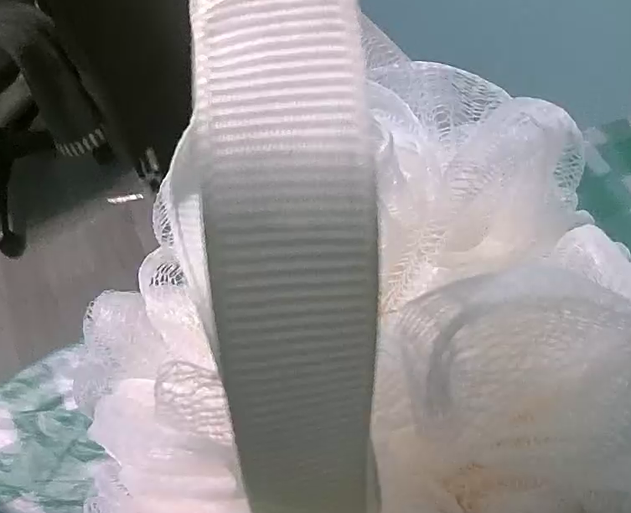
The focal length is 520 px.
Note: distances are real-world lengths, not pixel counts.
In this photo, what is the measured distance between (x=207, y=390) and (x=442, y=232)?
4.8 cm

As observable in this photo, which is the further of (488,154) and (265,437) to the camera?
(488,154)

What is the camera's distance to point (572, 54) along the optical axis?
0.492 meters

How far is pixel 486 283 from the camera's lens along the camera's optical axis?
3.14 inches

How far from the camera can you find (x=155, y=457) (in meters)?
0.079

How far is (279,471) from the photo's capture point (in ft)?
0.205

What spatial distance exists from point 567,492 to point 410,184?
0.060 metres

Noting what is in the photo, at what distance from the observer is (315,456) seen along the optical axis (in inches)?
2.42

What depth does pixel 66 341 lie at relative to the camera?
0.957 metres

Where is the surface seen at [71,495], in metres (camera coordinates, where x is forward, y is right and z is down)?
(0.207, -0.119, 0.107)

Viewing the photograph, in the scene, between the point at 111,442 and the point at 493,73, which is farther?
the point at 493,73

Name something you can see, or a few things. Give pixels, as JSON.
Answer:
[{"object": "white mesh bath pouf", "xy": [432, 444]}]

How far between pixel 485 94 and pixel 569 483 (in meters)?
0.080

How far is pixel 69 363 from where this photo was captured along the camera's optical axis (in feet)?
0.787

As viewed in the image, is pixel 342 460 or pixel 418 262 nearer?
pixel 342 460

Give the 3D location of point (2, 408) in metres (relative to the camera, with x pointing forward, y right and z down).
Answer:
(0.229, -0.168, 0.071)

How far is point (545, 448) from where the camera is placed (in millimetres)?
71

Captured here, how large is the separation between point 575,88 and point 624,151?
0.252m
